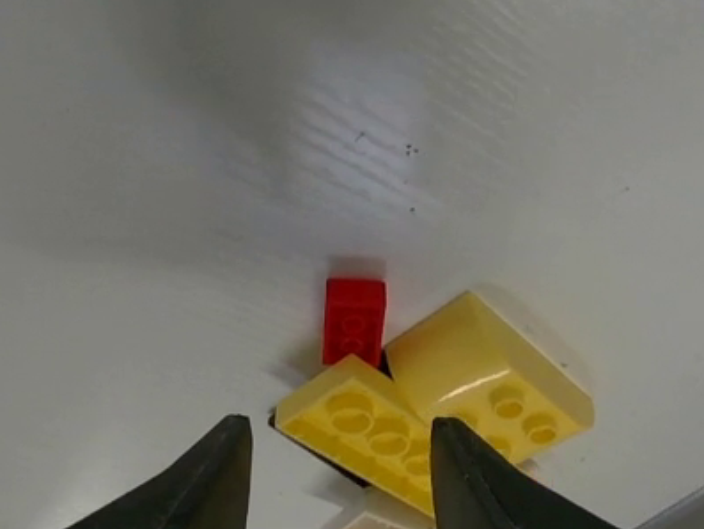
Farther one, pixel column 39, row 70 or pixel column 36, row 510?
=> pixel column 36, row 510
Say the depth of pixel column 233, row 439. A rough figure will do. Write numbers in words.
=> one hundred twenty-two millimetres
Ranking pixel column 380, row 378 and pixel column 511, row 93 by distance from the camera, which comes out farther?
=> pixel column 380, row 378
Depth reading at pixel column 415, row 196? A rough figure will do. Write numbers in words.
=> one hundred seventy-two millimetres
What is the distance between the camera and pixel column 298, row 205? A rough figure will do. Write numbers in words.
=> one hundred seventy-four millimetres
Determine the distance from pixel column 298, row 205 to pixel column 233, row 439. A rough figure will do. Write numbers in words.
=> seventy millimetres
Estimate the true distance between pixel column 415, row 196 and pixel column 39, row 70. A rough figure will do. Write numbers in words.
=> eighty-eight millimetres
